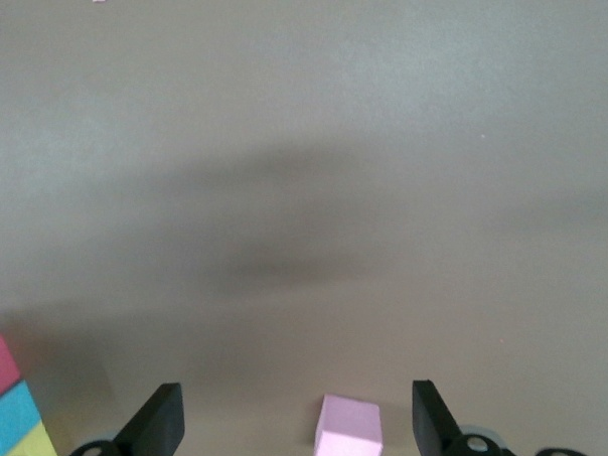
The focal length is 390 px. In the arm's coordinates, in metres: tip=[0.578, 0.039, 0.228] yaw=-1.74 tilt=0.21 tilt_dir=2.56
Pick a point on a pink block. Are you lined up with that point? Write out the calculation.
Pink block: at (347, 450)
Going straight down, the gripper lands at: (330, 232)
Gap right in the picture ≈ 0.019 m
Gap up in the picture ≈ -0.219 m
Picture right, in the arm's axes = (cos(yaw), sin(yaw)) = (cos(-1.74), sin(-1.74)) = (-0.168, -0.986)
Picture up, in the arm's axes = (-sin(yaw), cos(yaw)) = (0.986, -0.168)
Move = gap right * picture right + gap up * picture up = 0.019 * (-0.168, -0.986) + (-0.219) * (0.986, -0.168) = (-0.219, 0.018) m
Goal = tip + move = (0.578, 0.039) + (-0.219, 0.018) = (0.359, 0.057) m
Distance to move = sqrt((-0.219)^2 + 0.018^2) = 0.220 m
Lined up (within 0.02 m)? 0.220 >= 0.02, so no
